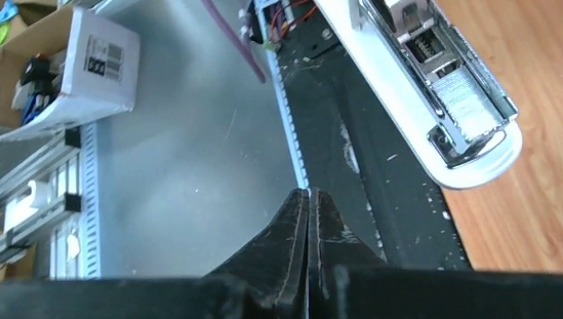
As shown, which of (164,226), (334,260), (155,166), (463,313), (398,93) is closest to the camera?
(463,313)

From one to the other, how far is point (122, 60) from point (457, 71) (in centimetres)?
62.4

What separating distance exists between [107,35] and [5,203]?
40.6 centimetres

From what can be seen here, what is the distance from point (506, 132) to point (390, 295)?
0.075m

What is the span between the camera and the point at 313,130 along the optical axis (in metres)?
0.448

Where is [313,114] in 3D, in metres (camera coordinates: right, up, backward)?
(0.034, 0.047, -0.453)

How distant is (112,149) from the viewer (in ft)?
2.203

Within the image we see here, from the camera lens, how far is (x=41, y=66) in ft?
2.209

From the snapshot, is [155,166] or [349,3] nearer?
[349,3]

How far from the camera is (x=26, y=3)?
265.1cm

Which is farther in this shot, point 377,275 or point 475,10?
point 475,10

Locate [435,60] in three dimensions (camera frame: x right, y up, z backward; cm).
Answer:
(3.7, 2.4, -10.4)

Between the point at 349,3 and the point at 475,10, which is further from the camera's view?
the point at 475,10

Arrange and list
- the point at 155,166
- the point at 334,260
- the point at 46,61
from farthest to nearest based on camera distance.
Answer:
the point at 46,61 > the point at 155,166 > the point at 334,260

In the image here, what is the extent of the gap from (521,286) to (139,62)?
0.704 meters

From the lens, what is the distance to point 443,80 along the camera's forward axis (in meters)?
0.101

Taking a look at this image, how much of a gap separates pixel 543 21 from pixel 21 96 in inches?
28.59

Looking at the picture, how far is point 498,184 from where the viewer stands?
33.4 centimetres

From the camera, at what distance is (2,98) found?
29.26 inches

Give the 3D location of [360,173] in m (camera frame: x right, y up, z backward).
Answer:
(0.074, -0.013, -0.405)

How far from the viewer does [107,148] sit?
68.0 cm

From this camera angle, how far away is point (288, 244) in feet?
0.311

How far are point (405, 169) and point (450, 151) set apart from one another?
0.285m
